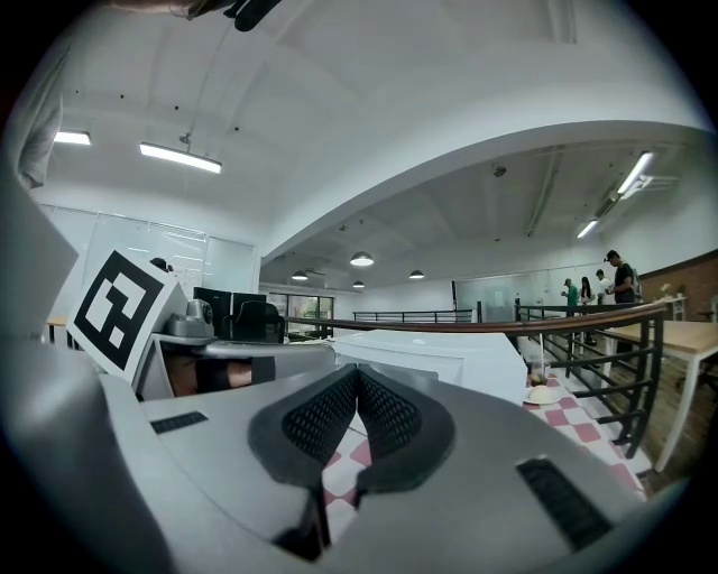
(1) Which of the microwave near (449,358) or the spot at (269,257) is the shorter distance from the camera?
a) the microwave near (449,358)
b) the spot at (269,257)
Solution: a) the microwave near (449,358)
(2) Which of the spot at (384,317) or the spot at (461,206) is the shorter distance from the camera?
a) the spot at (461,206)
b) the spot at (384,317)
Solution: a) the spot at (461,206)
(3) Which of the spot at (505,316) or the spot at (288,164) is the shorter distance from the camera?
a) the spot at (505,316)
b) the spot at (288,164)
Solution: b) the spot at (288,164)
